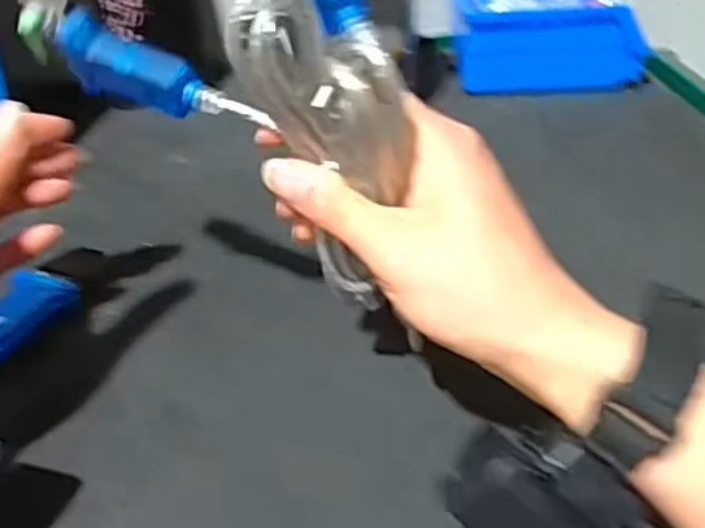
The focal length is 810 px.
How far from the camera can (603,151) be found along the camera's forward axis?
0.55 m

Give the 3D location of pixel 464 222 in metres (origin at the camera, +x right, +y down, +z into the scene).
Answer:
(0.039, -0.015, 0.283)

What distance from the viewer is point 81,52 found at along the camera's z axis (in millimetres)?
310

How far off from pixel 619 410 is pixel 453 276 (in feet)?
0.23

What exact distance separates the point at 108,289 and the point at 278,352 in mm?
110

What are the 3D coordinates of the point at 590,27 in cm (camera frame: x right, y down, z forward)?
(17.1, -17.1, 58.7)

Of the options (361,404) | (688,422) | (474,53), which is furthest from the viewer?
(474,53)

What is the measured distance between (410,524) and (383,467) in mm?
30

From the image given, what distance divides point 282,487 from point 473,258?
0.14 metres

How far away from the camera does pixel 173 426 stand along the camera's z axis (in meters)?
0.37

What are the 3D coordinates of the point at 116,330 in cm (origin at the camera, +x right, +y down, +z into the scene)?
(-12.5, 3.5, 42.6)

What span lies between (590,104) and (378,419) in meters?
0.33

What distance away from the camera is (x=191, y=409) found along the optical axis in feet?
1.25

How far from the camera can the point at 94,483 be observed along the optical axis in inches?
13.65

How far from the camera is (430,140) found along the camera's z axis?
288 mm

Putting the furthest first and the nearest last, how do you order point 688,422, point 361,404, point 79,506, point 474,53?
point 474,53
point 361,404
point 79,506
point 688,422

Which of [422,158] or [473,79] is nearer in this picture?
[422,158]

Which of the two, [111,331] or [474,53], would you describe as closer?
[111,331]

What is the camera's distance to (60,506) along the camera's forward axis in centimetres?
33.7

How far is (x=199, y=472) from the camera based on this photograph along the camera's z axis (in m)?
0.36

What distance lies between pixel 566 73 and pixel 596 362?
1.243ft

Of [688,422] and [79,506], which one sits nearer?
[688,422]

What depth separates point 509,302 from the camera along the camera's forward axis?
282 millimetres
